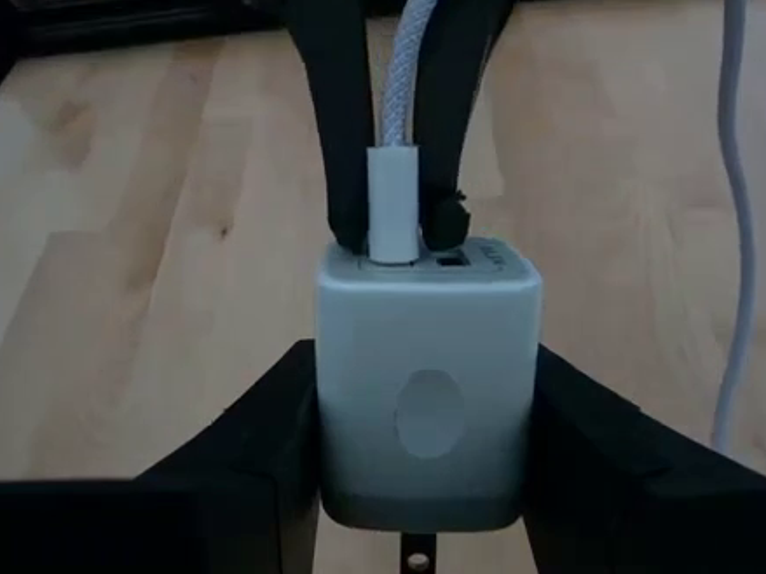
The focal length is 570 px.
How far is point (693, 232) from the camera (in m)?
0.324
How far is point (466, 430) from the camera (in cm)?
7.9
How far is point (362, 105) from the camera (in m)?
0.088
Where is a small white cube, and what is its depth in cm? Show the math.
Pixel: (433, 386)
Opposite edges: (429, 255), (429, 531)
Size in the image = 531 - 255 = 276 px
Real size ≈ 4.0 cm
Depth = focal length * real size / size in the image = 570 * 4.0 / 276 = 8.3 cm
